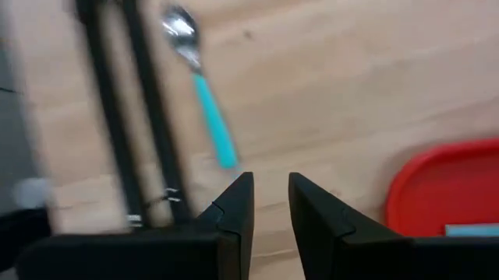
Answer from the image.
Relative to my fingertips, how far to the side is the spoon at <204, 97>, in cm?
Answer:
About 6.6 cm left.
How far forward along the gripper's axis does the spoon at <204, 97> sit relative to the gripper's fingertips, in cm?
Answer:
20.2 cm in the pointing direction.
